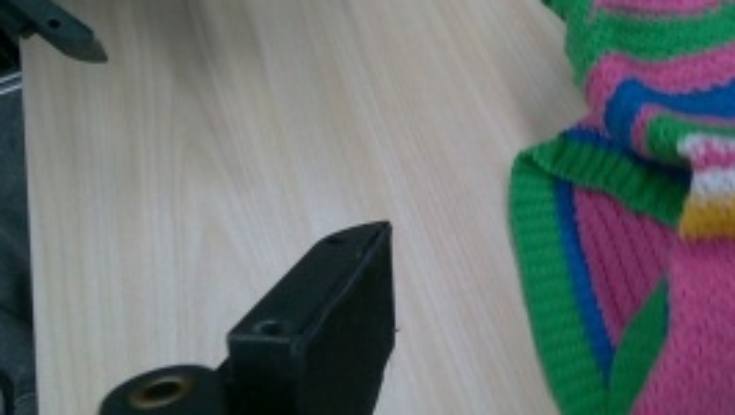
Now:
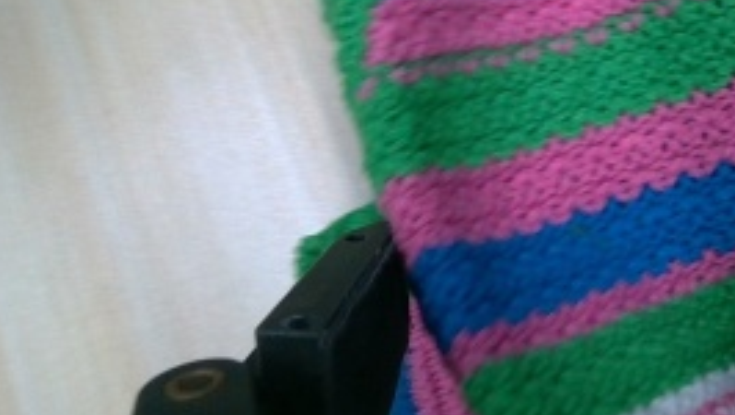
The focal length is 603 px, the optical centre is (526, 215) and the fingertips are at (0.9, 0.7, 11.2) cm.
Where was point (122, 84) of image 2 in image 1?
[393, 91]
